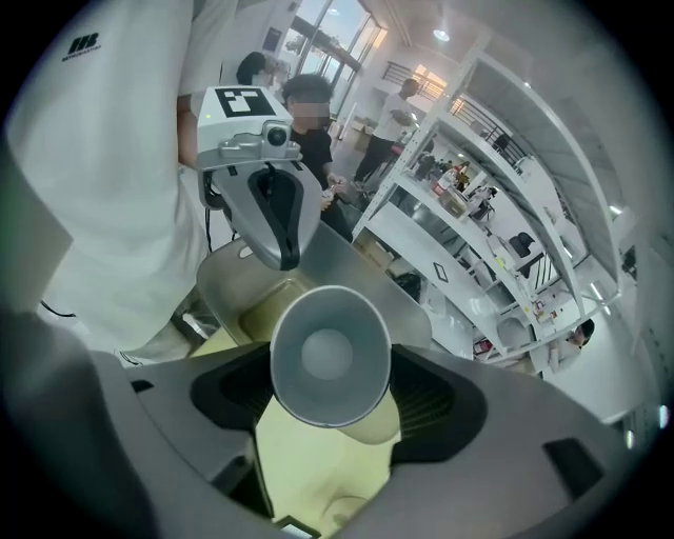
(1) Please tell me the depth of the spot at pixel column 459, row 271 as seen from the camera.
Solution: 133.3 cm
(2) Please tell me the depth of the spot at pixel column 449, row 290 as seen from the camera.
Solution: 107.7 cm
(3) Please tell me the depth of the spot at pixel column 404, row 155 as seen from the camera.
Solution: 73.9 cm
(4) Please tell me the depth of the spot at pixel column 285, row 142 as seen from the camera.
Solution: 12.7 cm
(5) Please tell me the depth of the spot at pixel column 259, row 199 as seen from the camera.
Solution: 11.3 cm
